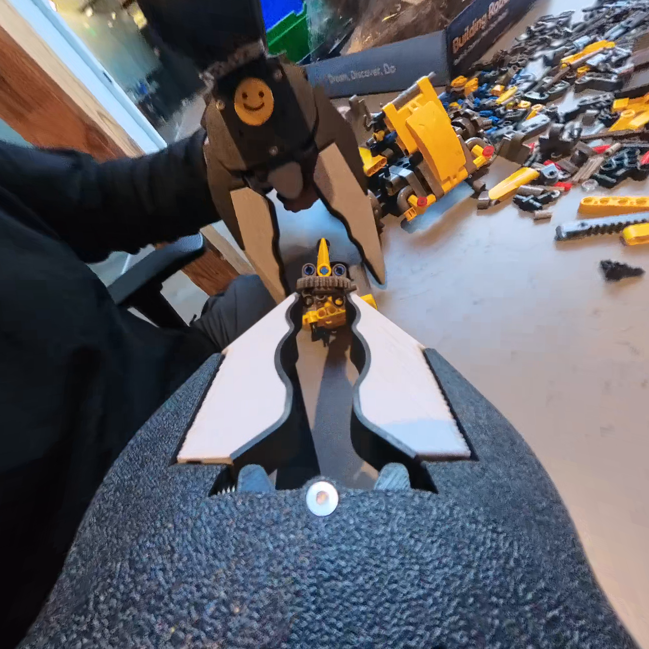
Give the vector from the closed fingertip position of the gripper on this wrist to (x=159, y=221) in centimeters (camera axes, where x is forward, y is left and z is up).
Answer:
(17.1, 19.6, 10.8)

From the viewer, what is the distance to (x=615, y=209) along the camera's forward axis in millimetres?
168

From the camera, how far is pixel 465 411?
0.243 feet

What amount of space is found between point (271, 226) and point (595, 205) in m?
0.210

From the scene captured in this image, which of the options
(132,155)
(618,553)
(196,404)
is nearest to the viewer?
(196,404)

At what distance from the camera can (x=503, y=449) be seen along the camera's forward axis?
0.065 m

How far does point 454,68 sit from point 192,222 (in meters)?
0.375

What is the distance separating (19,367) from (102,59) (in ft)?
19.760

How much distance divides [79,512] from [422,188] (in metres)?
0.354

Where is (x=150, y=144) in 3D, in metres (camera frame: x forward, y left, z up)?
(4.062, 2.594, 2.690)

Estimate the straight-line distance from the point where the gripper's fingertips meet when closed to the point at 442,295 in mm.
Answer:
93

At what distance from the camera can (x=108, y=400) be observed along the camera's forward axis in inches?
9.14

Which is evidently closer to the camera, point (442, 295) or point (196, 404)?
point (196, 404)

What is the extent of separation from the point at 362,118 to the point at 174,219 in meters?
0.235

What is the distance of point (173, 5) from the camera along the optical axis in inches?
3.87

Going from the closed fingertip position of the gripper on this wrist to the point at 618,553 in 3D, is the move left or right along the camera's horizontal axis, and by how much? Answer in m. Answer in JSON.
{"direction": "right", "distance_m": 0.110}

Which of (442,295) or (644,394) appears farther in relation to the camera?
(442,295)

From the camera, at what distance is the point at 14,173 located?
0.895 ft

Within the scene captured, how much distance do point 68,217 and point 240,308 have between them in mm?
219

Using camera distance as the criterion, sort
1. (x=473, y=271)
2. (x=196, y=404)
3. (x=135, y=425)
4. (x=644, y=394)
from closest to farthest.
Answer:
(x=196, y=404) → (x=644, y=394) → (x=473, y=271) → (x=135, y=425)

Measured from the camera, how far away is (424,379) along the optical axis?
0.277 ft

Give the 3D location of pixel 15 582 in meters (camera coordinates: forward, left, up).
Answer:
(0.166, 0.188, -0.158)

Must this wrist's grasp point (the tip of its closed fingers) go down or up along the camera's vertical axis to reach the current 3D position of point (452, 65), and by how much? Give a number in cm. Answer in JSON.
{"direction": "up", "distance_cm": 30.3}

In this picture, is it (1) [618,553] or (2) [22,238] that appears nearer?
(1) [618,553]

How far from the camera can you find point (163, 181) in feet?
0.963

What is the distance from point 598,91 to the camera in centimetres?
23.5

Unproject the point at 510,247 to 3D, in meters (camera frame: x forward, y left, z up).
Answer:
(0.190, -0.130, 0.054)
